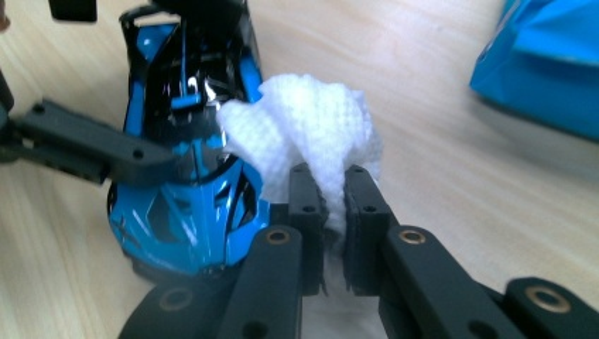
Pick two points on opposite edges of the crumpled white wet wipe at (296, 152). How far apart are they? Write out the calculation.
True size ≈ 4.2 cm
Edges: (265, 198), (343, 85)
Size in pixels = sqrt((343 - 265)^2 + (198 - 85)^2) = 137 px
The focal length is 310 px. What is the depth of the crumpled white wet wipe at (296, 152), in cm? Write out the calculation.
Distance from the camera = focal length * true size / size in pixels = 310 * 4.2 / 137 = 9.5 cm
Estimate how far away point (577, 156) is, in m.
0.130
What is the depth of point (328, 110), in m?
0.088
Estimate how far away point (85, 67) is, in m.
0.198
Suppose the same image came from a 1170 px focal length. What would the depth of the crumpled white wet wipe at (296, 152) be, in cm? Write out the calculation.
Distance from the camera = focal length * true size / size in pixels = 1170 * 4.2 / 137 = 35.9 cm
